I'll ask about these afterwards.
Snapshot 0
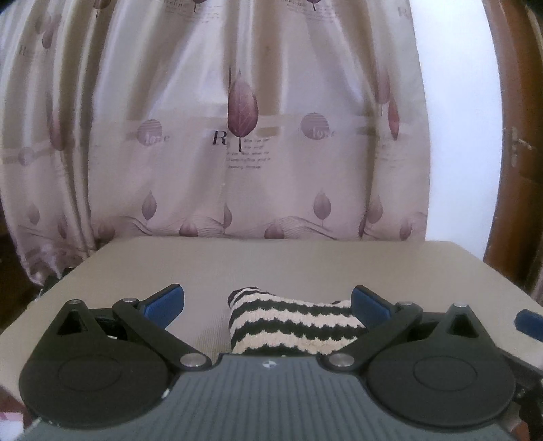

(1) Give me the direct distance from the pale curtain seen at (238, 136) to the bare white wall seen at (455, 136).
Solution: roughly 0.705 m
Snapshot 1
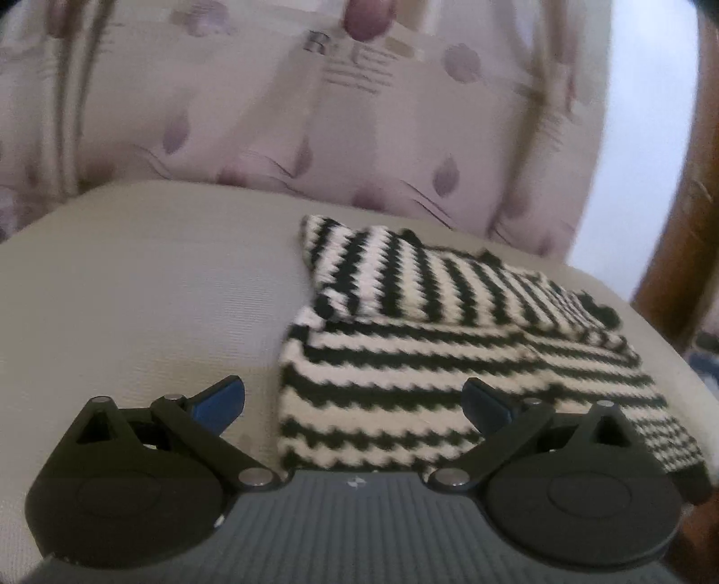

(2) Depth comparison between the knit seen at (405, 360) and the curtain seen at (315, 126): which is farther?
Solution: the curtain
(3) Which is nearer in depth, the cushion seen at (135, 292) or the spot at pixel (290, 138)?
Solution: the cushion seen at (135, 292)
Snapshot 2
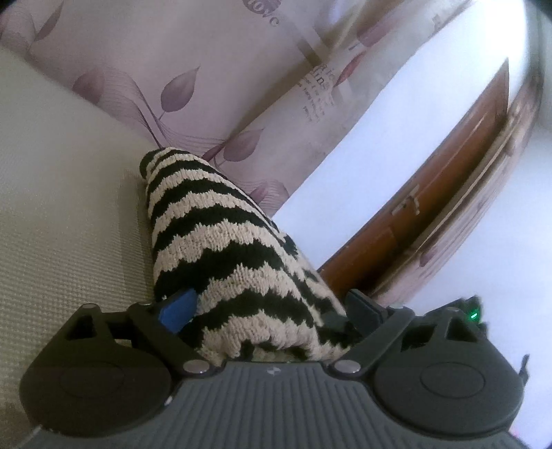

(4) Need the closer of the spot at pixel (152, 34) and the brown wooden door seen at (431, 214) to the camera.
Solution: the spot at pixel (152, 34)
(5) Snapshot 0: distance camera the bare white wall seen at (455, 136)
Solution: roughly 0.637 m
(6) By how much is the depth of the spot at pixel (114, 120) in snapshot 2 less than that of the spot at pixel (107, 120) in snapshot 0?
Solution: 0.230 m
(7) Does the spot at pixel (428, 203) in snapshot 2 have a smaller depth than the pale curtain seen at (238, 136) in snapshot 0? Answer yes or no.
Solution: no
